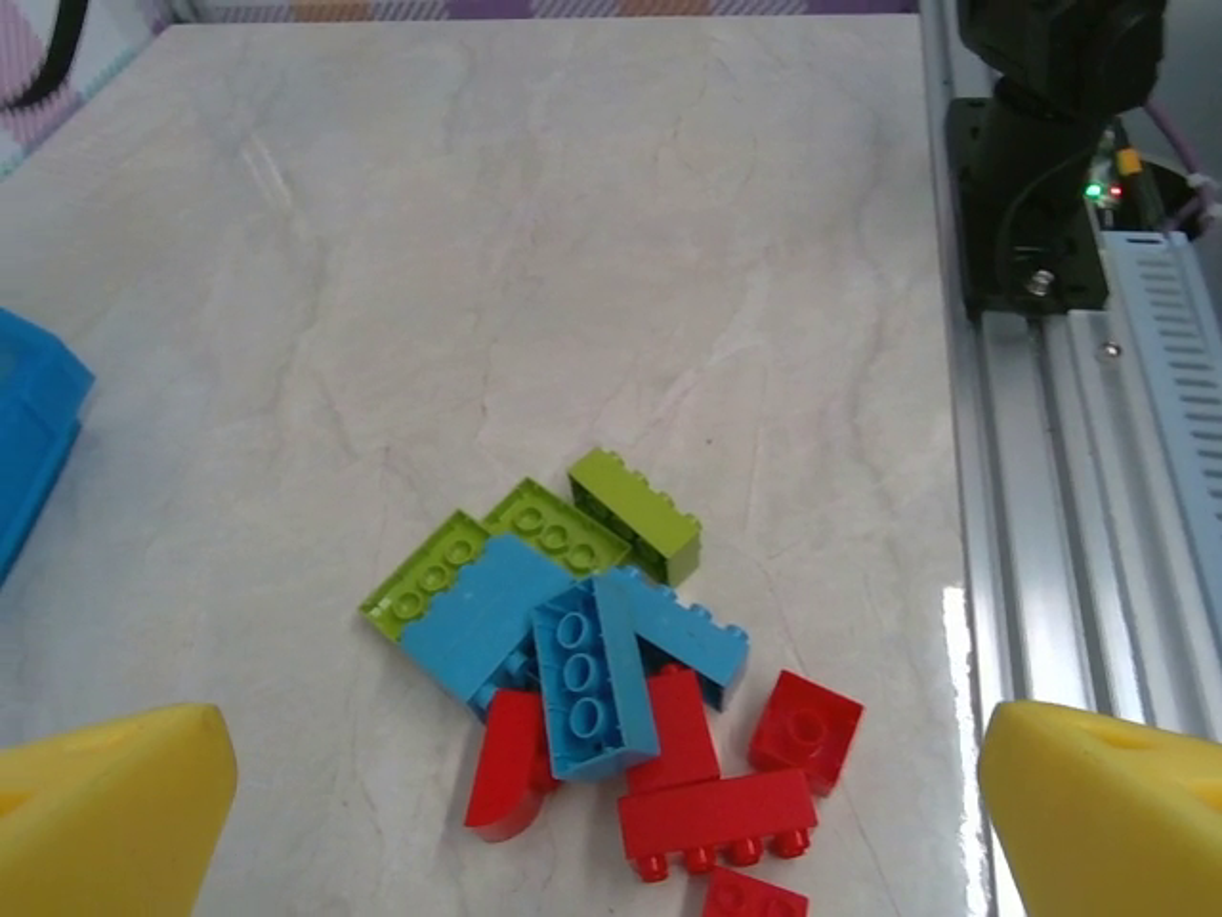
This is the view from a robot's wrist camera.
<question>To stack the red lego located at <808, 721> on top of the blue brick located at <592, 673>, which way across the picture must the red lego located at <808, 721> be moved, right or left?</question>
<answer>left</answer>
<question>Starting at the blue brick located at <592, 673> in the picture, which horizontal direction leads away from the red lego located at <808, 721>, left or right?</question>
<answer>left</answer>
